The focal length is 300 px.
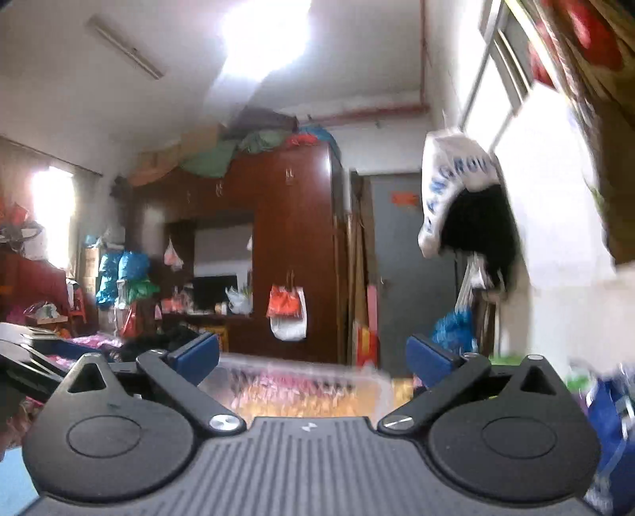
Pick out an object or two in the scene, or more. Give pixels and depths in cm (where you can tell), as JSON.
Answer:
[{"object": "basket", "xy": [294, 385], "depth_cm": 38.1}, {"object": "wardrobe", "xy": [294, 246], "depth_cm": 257.6}, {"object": "blue bag", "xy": [611, 409]}, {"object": "door", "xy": [409, 258], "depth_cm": 259.8}]

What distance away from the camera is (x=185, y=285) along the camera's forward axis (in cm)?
317.4

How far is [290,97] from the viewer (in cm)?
293.2

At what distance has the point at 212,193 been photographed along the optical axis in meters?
2.837

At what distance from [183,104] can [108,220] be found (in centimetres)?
175.9

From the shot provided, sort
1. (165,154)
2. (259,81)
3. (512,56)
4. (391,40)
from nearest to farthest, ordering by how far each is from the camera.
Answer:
1. (512,56)
2. (391,40)
3. (259,81)
4. (165,154)

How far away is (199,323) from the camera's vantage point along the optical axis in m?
2.797

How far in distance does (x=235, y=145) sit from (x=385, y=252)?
1835 mm

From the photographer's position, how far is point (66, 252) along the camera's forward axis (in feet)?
8.194

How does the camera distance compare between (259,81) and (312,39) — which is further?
(259,81)

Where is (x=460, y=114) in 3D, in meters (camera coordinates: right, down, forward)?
(1.001, -1.040, 1.674)

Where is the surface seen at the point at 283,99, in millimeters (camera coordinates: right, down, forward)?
(-358, -1885, 2982)

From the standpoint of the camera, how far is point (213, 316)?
2.782 metres

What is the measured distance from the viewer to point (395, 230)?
2640mm

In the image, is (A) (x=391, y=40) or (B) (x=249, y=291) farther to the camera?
(B) (x=249, y=291)

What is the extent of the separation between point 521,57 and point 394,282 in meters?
2.116

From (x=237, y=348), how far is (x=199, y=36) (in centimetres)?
299.4

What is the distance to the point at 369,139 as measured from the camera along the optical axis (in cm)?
298.0
